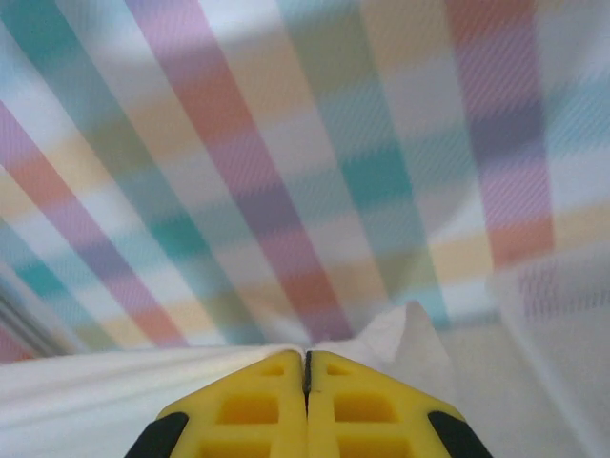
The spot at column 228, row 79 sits 48.8 centimetres from the camera.
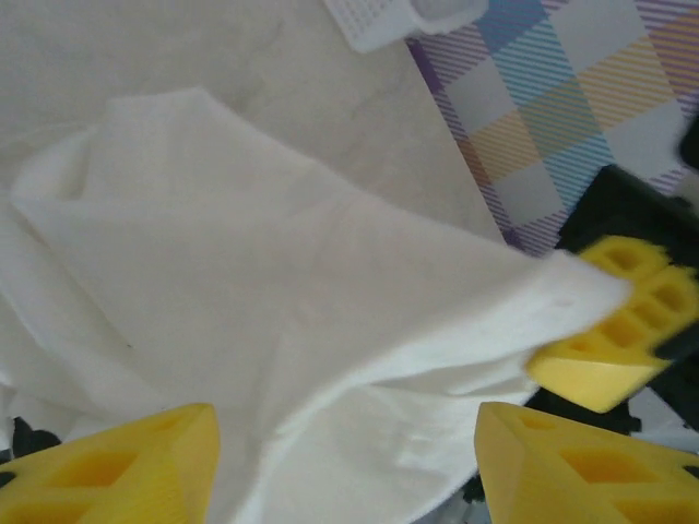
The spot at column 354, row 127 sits 48.9 centimetres from the camera.
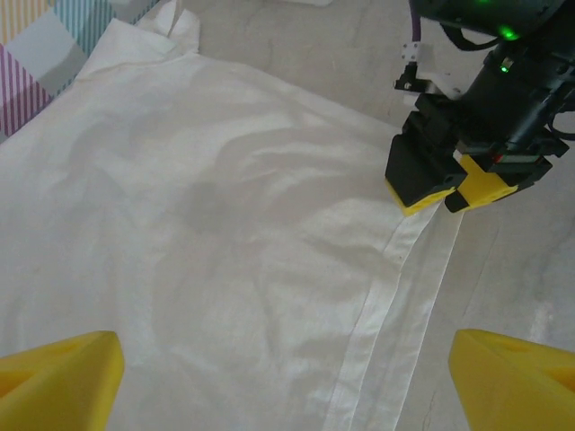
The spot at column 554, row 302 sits 29.7 centimetres from the camera.
